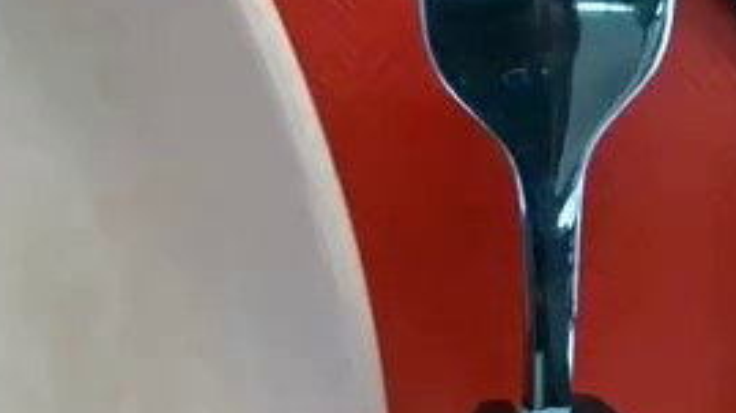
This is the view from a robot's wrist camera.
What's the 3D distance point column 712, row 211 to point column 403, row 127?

roughly 1.6 inches

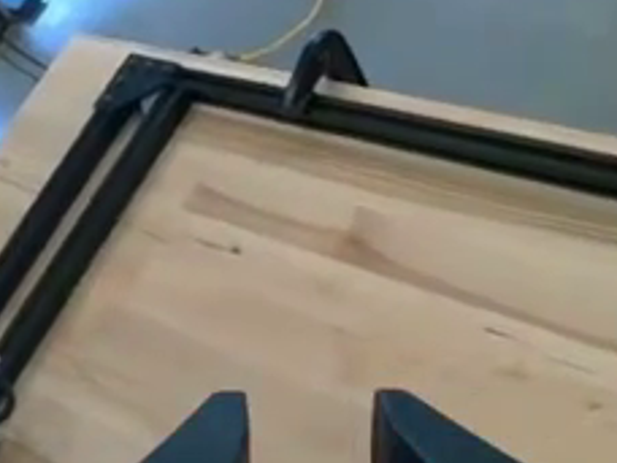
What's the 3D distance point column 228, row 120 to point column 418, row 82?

roughly 45.0 inches

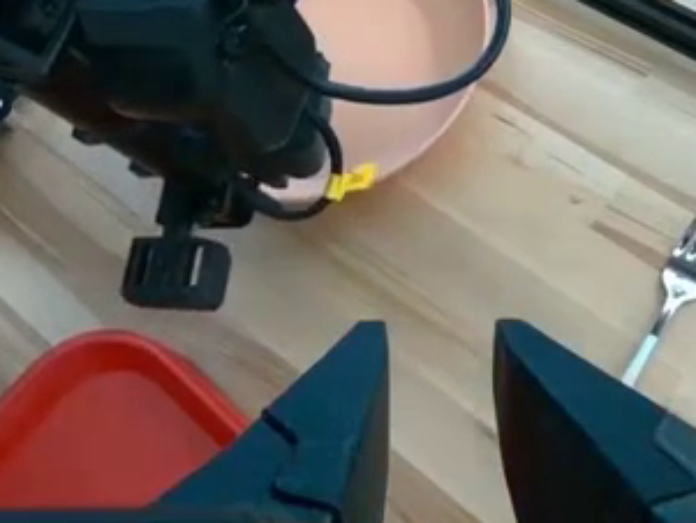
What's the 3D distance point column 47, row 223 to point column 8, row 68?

roughly 11.1 inches

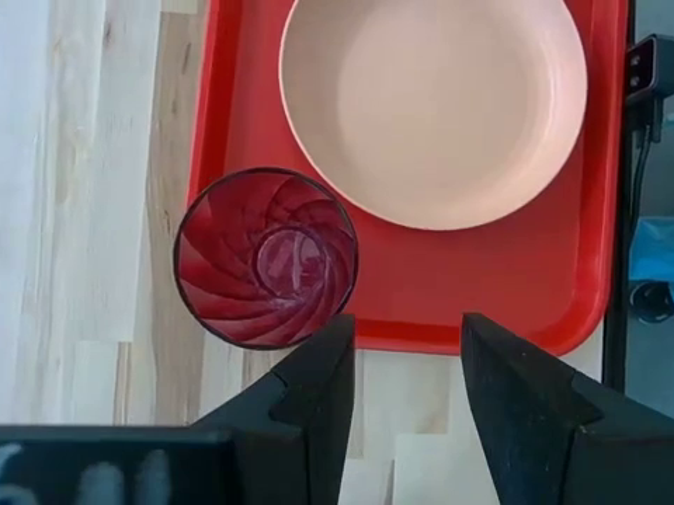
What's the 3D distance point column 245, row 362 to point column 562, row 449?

roughly 13.6 inches

